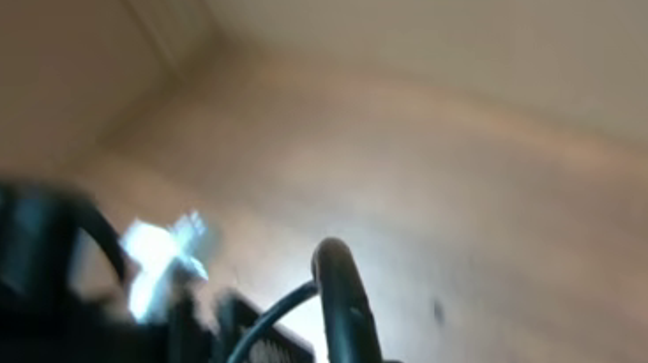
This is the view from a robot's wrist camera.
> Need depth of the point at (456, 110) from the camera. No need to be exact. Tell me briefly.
About 703 millimeters.
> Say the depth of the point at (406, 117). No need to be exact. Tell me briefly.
Roughly 722 millimeters.
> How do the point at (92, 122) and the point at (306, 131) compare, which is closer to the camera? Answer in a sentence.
The point at (306, 131) is closer to the camera.
